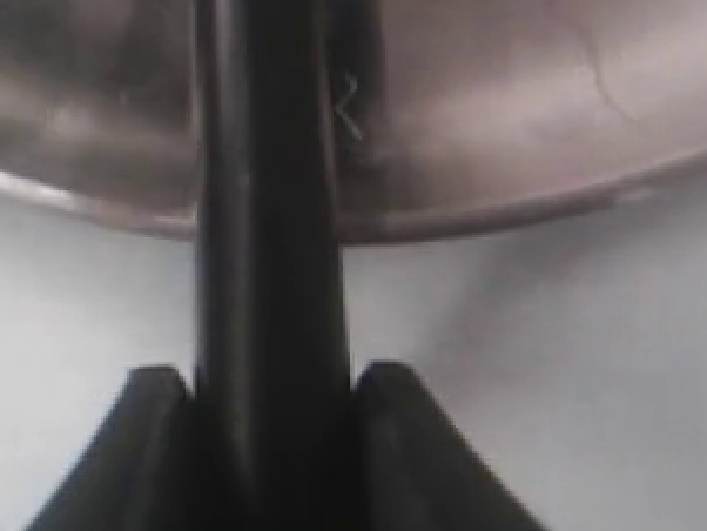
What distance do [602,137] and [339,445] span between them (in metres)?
0.058

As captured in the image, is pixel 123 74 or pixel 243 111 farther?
pixel 123 74

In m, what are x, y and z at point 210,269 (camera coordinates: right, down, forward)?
(-0.015, 0.000, 0.119)

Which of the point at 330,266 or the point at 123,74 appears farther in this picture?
the point at 123,74

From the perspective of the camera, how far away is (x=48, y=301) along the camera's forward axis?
16.0 cm

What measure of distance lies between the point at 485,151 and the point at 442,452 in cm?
5.9

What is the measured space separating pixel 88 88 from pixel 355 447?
6.8 centimetres

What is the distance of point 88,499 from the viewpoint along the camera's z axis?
0.092 m

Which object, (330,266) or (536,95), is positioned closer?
(330,266)

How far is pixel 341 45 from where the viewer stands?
15.3cm

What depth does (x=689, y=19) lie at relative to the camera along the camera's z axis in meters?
0.148

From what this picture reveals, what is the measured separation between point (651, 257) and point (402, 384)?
0.051m

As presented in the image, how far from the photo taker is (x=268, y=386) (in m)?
0.114

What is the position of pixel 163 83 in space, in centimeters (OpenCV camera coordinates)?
(-2.6, -2.5, 15.3)

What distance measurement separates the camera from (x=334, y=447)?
11.4 centimetres

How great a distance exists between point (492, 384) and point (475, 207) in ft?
0.078

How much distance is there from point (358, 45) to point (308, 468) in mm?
63

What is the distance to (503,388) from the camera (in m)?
0.153

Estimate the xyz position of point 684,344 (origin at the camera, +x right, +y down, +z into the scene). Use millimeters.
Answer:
(41, 10, 151)

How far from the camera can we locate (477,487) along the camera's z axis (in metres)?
0.094

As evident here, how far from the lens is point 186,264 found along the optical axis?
158 millimetres
